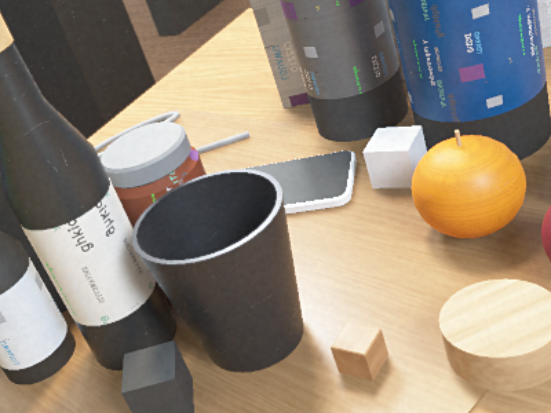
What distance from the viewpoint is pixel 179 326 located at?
1.626 ft

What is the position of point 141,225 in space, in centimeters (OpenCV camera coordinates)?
(-7.8, 1.1, 43.2)

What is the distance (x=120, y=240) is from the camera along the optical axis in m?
0.439

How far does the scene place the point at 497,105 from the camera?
52.2cm

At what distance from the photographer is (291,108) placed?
2.381ft

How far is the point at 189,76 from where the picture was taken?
0.878 meters

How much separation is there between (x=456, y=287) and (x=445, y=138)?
0.422 feet

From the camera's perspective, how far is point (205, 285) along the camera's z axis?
1.294 feet

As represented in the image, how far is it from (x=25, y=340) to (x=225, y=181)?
0.167 metres

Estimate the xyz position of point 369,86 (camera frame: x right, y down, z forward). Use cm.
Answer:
(7.1, -9.4, 61.0)

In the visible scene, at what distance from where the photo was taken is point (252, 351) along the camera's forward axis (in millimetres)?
431

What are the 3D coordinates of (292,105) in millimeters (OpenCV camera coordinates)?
(15, -95, 725)

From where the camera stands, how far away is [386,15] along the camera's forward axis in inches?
23.84

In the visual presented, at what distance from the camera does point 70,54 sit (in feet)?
5.472
